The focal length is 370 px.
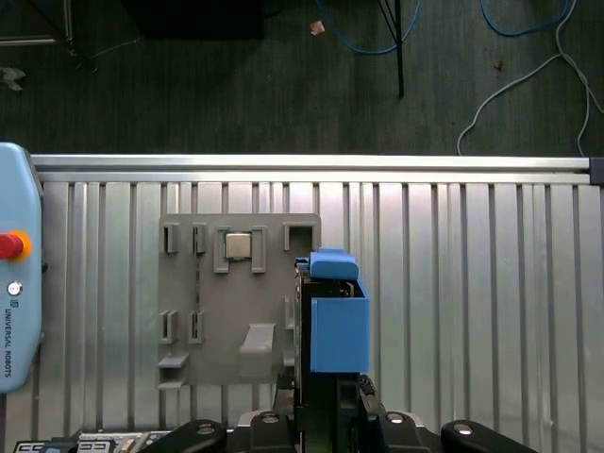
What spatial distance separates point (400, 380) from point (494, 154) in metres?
1.148

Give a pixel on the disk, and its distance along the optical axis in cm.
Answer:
(239, 245), 46.8 cm

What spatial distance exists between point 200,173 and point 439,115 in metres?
1.129

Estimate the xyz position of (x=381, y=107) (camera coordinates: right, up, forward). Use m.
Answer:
(0.287, 0.447, 1.346)

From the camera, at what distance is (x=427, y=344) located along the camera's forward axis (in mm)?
491

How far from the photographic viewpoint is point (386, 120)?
1345 millimetres

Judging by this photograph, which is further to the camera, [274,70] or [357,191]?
[274,70]

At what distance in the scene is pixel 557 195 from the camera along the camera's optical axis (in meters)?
0.506

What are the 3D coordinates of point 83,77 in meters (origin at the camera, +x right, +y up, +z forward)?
(-0.772, 0.540, 1.303)

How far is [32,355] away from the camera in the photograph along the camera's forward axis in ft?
1.435

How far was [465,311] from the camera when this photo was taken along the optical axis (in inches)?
19.49

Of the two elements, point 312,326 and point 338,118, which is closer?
point 312,326

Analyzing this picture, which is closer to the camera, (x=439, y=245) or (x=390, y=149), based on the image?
(x=439, y=245)

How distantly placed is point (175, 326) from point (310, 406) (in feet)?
1.227

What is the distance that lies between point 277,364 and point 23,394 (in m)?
0.326

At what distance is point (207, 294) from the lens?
473mm

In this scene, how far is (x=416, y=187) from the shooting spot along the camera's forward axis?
50.0 cm

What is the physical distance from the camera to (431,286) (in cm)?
49.5
